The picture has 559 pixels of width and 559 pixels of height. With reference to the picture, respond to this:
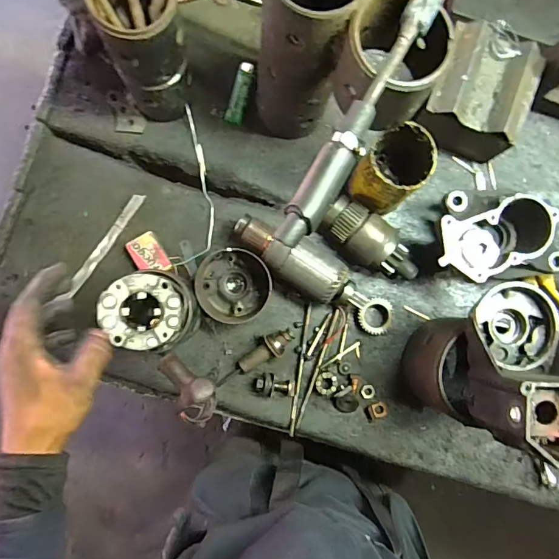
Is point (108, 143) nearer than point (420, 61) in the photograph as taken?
No

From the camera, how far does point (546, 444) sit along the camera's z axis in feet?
1.22

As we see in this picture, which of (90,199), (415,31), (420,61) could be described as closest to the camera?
(415,31)

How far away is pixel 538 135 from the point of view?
61.3 cm

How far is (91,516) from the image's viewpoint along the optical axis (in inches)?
51.39

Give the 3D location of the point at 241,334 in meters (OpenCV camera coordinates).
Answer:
(-0.049, 0.074, 0.567)

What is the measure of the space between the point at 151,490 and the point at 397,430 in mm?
1058

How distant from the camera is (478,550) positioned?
140.9cm

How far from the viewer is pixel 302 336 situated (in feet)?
1.87

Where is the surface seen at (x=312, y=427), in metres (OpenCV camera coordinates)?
(0.044, 0.196, 0.555)

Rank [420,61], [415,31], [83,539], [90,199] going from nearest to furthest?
[415,31]
[420,61]
[90,199]
[83,539]

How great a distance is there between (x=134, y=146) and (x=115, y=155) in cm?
3.4

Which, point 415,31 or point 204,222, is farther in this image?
point 204,222

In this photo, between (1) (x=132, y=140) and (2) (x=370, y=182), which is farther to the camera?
(1) (x=132, y=140)

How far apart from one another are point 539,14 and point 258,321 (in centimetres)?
78.0

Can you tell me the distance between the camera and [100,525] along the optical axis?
51.42 inches

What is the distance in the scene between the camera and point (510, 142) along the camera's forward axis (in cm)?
52.7

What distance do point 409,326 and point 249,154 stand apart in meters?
0.32

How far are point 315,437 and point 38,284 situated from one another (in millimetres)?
369

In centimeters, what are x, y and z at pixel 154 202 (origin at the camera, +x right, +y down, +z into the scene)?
(-16.1, -9.7, 56.9)

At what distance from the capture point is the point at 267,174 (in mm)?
584

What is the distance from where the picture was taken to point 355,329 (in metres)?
0.57

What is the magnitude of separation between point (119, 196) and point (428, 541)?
151.4 centimetres
